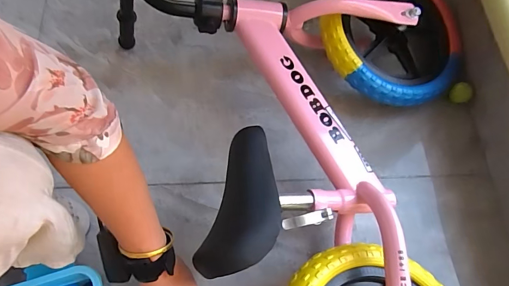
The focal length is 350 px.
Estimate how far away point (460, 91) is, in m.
0.582
